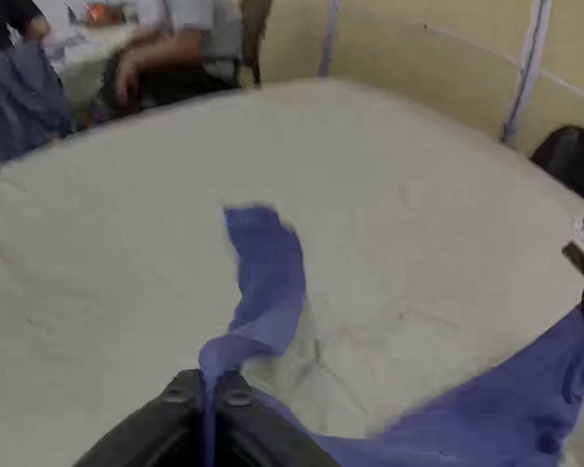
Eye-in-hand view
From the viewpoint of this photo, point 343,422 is 32.3cm away.
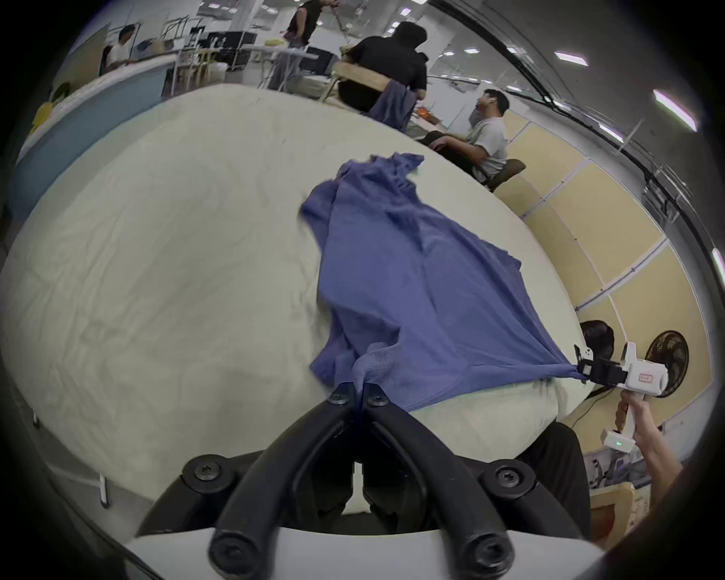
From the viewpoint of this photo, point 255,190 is 24.9cm away.
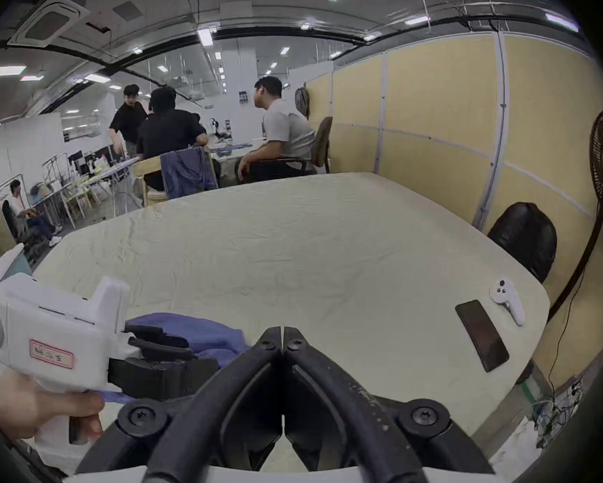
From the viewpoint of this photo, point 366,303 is 37.8cm away.
